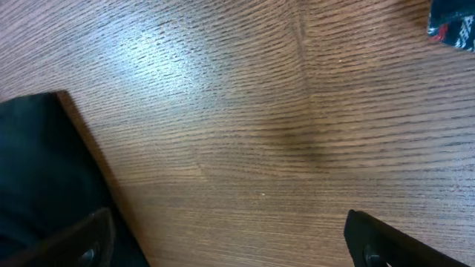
Input: How far left or right should I steer the arm to line up with the dark cloth seen at (53, 186)? A rough figure will do. Don't use digits.
Output: Left: fifteen centimetres.
Input: How far forward of the tool tip is the dark cloth seen at (53, 186), along the tool axis? A rough figure will do. Don't use digits.
Output: Nine centimetres.
